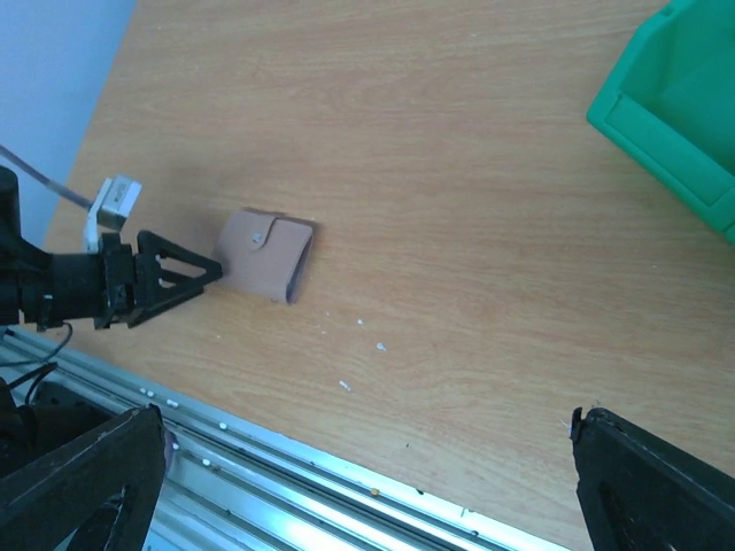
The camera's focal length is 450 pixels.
Of the surface at (381, 535) and the surface at (245, 413), which lies nearer to the camera?
The surface at (381, 535).
Can you estimate how far the surface at (22, 423) is from the surface at (381, 535)?
35 cm.
how far apart the surface at (578, 98) and the surface at (487, 372)
23 cm.
distance from camera to the surface at (578, 98)?
36 cm.
Estimate how far the surface at (245, 413) lies from the surface at (125, 512) in the physical scene.
35 cm.
